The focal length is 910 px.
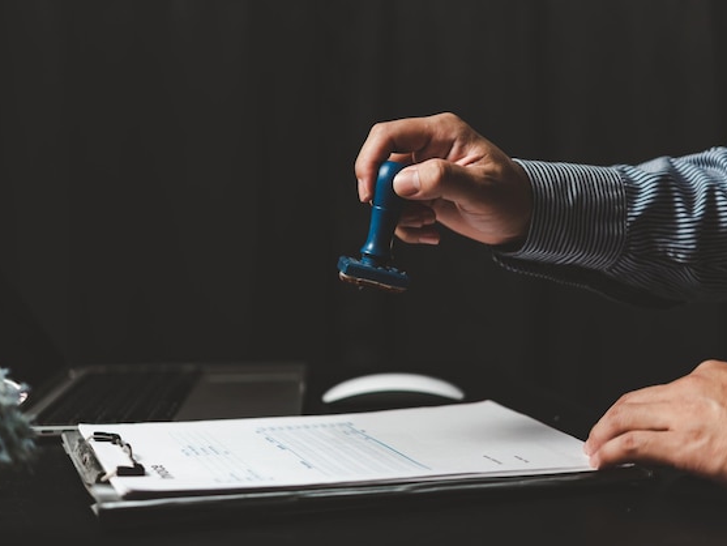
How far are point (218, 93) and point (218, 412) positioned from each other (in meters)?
1.07

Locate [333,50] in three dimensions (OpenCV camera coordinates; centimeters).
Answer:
(-6, -46, 189)

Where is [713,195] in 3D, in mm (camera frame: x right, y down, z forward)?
(370, -82, 966)

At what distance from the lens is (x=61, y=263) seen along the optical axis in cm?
178

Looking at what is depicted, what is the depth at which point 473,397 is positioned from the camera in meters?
1.05

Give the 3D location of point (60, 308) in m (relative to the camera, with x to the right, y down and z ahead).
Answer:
(-0.60, 0.07, 1.79)

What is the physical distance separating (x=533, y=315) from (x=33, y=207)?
1.05 meters

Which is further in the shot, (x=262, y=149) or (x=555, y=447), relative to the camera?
(x=262, y=149)

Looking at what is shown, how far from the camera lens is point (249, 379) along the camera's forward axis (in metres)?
1.15

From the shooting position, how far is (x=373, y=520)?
1.84ft

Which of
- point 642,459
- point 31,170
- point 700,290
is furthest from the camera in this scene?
point 31,170

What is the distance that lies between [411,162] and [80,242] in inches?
41.7

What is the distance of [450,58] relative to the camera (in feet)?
6.22

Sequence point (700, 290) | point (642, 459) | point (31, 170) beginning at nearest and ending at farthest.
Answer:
point (642, 459) → point (700, 290) → point (31, 170)

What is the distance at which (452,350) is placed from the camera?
1.93m

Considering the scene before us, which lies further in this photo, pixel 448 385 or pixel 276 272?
pixel 276 272

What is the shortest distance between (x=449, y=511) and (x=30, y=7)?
4.99ft

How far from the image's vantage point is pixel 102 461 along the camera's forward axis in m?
0.60

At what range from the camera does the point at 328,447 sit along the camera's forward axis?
0.69 metres

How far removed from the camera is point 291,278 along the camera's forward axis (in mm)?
1880

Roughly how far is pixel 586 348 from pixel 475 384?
866 mm

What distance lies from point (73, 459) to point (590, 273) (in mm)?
606

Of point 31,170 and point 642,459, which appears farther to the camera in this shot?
point 31,170
